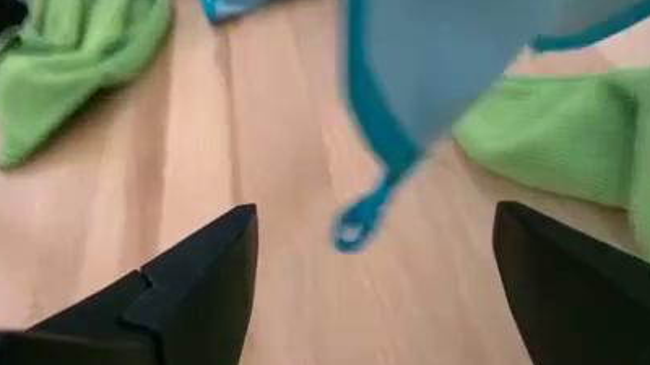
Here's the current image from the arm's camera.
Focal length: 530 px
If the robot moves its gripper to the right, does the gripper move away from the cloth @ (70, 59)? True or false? True.
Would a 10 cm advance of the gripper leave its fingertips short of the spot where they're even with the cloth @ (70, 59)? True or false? True.
